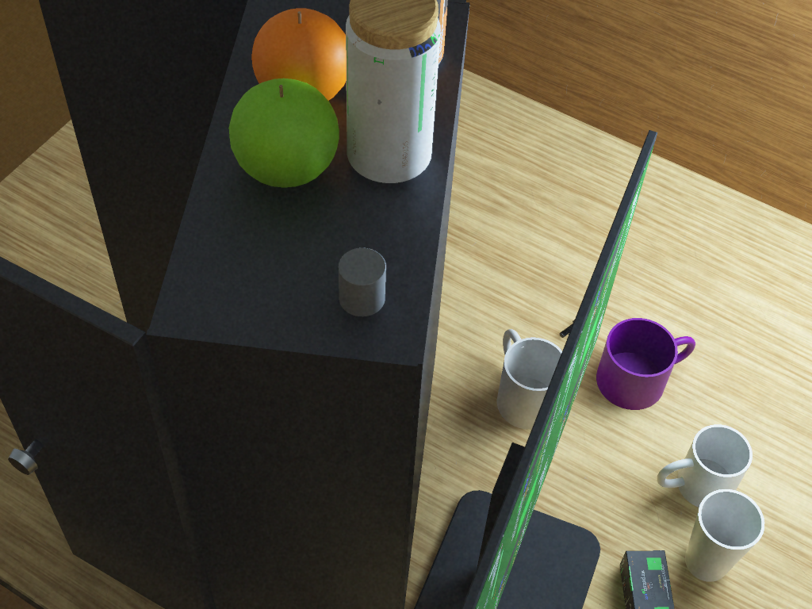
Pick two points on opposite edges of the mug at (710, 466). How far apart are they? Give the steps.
Physical size: about 10.0 cm
Edges: (682, 496), (742, 434)
Apparent size = sqrt((742 - 682)^2 + (496 - 434)^2) = 86 px
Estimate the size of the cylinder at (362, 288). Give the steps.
Physical size: about 4.8 cm
Edges: (362, 248), (362, 315)
Apparent size = 315 - 248 = 67 px
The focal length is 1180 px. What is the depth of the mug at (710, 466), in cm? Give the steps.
Distance from the camera = focal length * physical size / apparent size = 1180 * 10.0 / 86 = 137.2 cm
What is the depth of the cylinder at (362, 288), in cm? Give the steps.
Distance from the camera = focal length * physical size / apparent size = 1180 * 4.8 / 67 = 84.5 cm
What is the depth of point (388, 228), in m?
0.879
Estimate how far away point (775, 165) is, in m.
1.599
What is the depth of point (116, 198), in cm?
126.1
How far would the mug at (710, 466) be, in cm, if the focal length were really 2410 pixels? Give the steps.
Distance from the camera = focal length * physical size / apparent size = 2410 * 10.0 / 86 = 280.2 cm
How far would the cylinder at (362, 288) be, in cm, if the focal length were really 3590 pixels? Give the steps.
Distance from the camera = focal length * physical size / apparent size = 3590 * 4.8 / 67 = 257.2 cm
